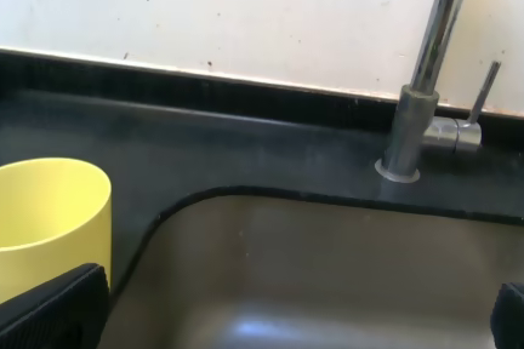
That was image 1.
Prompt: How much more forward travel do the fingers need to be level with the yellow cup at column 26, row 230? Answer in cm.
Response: 11.1 cm

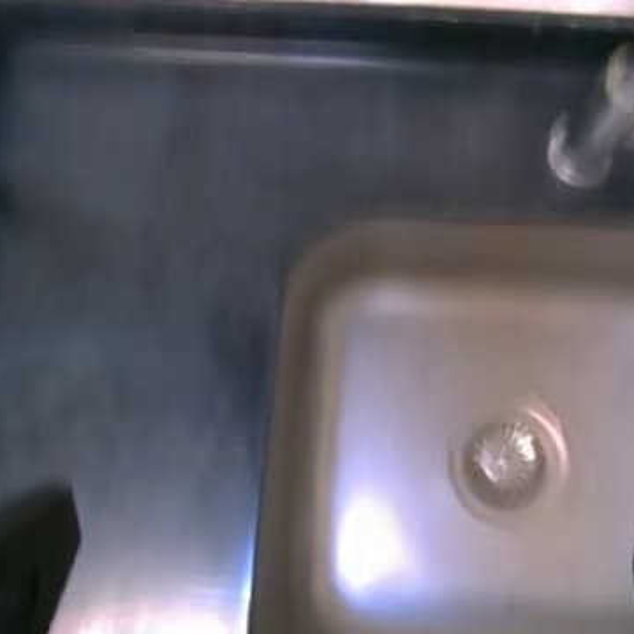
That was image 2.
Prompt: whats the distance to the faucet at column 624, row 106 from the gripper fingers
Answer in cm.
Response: 33.8 cm

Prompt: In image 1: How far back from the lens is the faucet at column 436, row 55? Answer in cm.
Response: 35.0 cm

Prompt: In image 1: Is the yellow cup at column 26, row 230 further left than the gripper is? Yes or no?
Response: Yes

